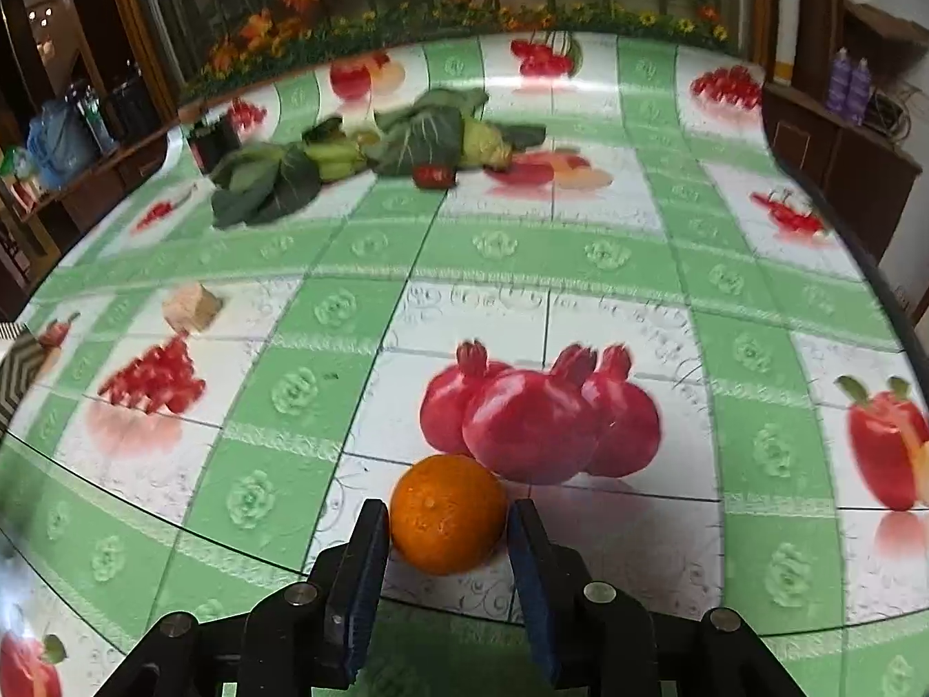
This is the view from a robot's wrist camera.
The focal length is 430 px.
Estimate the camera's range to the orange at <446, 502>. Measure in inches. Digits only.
4.1
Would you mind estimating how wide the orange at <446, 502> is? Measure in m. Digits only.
0.031
